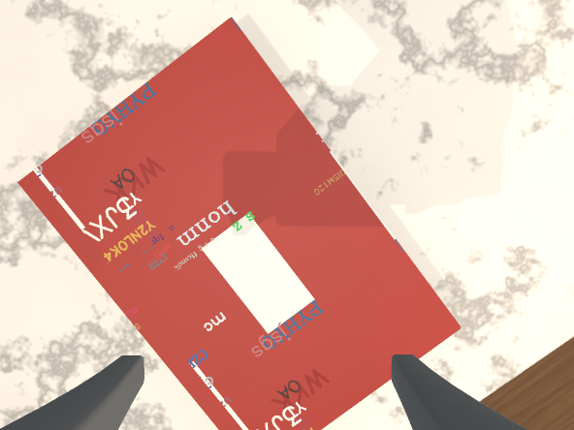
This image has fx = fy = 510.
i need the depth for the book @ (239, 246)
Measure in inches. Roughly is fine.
10

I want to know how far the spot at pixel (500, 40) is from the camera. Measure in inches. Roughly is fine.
11

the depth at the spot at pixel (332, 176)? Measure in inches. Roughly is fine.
10

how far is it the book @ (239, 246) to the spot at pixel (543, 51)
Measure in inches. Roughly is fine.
8

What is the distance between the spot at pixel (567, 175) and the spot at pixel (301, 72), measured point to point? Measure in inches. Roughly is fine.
6

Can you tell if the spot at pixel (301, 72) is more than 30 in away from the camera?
no

